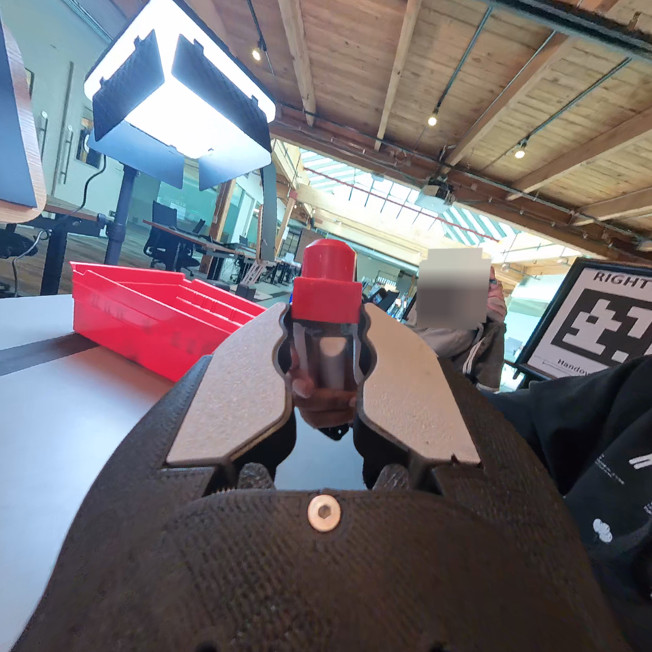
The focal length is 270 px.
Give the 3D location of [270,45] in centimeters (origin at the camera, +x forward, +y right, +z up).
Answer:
(363.2, -74.2, 372.7)

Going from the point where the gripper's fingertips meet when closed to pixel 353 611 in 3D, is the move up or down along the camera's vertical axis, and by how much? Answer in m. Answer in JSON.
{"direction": "down", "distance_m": 0.050}

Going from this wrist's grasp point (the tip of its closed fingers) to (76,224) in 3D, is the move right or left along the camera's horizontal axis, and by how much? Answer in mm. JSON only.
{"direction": "left", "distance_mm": 1476}

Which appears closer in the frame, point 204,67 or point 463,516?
point 463,516

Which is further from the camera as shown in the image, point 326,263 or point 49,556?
point 49,556

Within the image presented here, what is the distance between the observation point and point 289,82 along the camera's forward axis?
4263 millimetres

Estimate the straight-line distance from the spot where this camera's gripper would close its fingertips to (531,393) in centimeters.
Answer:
38.9

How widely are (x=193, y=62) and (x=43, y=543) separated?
526 millimetres

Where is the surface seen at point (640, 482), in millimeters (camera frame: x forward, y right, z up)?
(252, 290, -144)

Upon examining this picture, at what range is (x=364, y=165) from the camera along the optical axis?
4894 millimetres

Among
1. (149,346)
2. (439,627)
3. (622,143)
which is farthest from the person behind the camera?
(622,143)

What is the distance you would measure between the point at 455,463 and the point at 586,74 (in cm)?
419.8

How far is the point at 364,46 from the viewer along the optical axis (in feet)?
10.263

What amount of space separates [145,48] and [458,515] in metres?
0.585

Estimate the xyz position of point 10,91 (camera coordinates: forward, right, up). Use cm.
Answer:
(31.0, -35.8, 26.6)

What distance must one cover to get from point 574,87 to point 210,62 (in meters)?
4.043

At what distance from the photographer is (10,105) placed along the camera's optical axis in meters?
0.309

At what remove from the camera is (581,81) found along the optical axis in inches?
103.53

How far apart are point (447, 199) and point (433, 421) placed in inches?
203.44

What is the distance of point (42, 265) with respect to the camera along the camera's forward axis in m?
2.693

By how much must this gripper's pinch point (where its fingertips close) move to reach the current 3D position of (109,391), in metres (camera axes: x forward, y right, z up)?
(0.172, -0.249, -0.085)

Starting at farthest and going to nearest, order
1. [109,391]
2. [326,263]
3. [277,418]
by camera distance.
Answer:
[109,391], [326,263], [277,418]

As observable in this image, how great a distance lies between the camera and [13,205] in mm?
311

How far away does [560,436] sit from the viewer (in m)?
0.337

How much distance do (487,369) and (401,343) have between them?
41.84 inches

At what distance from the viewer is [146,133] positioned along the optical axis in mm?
565

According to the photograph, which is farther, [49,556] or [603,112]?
[603,112]
